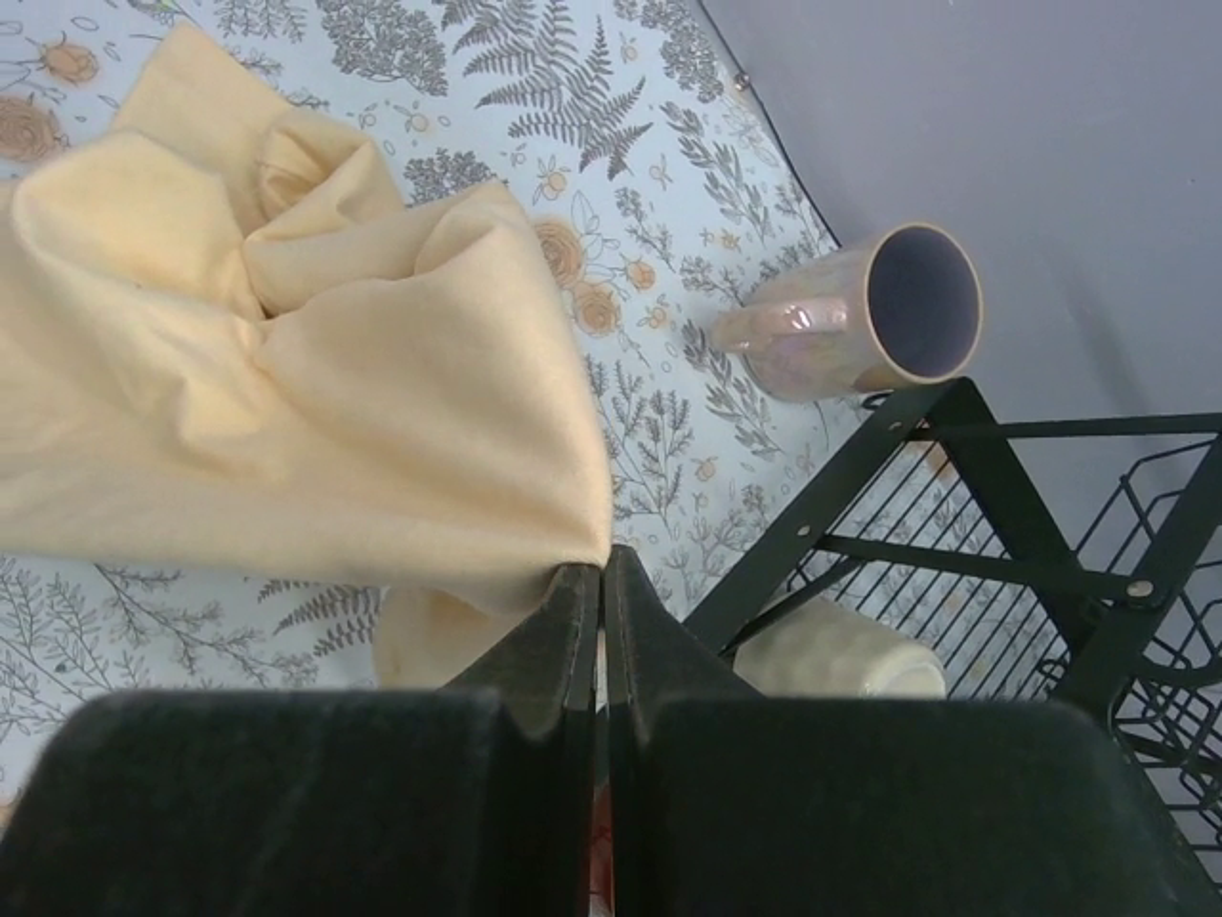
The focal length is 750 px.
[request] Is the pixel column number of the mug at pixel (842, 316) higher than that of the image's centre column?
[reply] Yes.
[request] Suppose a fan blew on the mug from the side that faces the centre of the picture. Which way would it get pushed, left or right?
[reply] Right.
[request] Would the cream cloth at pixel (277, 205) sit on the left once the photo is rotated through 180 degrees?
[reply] No.
